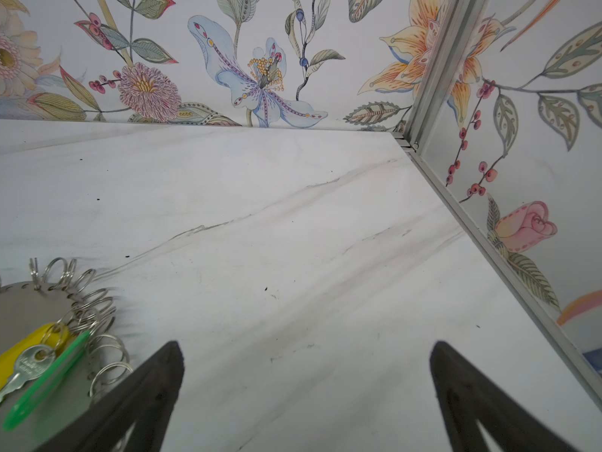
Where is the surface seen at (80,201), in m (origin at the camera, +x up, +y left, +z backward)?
(0.024, 0.229, -0.264)

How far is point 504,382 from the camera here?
0.179 metres

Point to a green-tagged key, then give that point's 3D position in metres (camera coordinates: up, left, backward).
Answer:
(50, 379), at (-0.083, 0.144, -0.151)

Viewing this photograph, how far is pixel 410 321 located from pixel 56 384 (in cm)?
24.0

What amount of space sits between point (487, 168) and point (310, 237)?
0.275 m

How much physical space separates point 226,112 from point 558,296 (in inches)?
19.72

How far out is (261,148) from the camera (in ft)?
1.196

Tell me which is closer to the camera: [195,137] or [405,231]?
[405,231]

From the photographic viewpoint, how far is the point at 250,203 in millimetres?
283

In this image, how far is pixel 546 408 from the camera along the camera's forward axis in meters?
0.171

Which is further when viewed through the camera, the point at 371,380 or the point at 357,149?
the point at 357,149

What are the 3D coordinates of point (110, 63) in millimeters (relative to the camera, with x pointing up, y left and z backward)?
(225, 282, -366)

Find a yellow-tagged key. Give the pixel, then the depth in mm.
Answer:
(11, 360), 161 mm

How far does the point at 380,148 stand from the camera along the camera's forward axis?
39.6 centimetres

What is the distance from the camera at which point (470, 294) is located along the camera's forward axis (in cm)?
22.5

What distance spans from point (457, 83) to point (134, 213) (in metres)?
0.481

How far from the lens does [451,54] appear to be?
0.376 meters

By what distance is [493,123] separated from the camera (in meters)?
0.329

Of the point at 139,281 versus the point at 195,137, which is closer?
the point at 139,281
